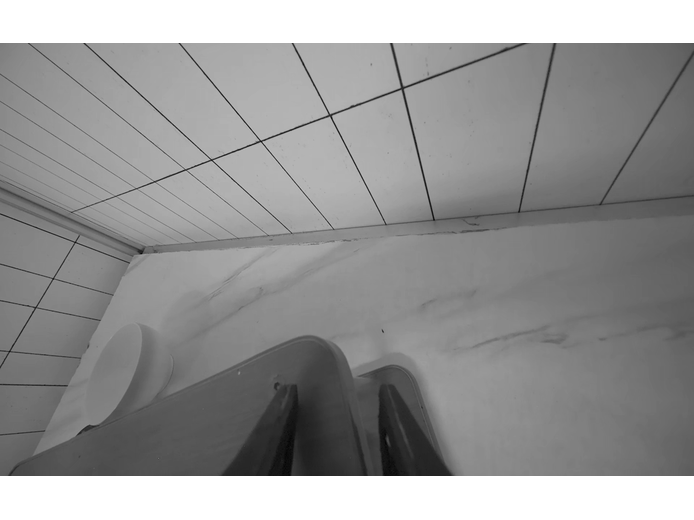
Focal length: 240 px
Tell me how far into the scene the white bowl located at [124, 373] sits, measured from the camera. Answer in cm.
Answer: 33.5
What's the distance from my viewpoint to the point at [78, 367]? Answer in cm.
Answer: 51.7
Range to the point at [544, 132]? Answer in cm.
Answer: 18.3
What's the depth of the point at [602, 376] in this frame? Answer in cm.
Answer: 16.3
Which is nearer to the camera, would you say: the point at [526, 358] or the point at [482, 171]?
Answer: point at [526, 358]
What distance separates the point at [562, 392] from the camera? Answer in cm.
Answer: 16.9
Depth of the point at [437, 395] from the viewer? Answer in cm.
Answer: 20.2
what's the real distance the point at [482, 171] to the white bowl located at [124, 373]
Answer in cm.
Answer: 49.7
